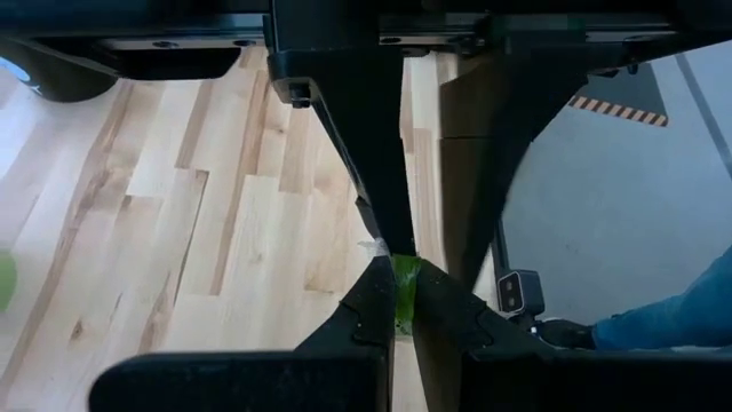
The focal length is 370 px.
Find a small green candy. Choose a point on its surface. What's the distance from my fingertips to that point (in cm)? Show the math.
Where the fingertips would meet: at (403, 274), depth ~ 11.0 cm
Small green candy: at (403, 285), depth ~ 9.0 cm
Ahead = object depth - fingertip depth = 9.0 - 11.0 = -2.0 cm
Right of the fingertips ~ -0.2 cm
Down from the fingertips ~ -0.1 cm
Total distance = sqrt(ahead**2 + right**2 + down**2) = sqrt((-2.0)**2 + (-0.2)**2 + (-0.1)**2) = 2.0 cm
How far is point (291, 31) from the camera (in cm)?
8.3
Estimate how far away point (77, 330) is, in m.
0.361
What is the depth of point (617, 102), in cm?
221.0
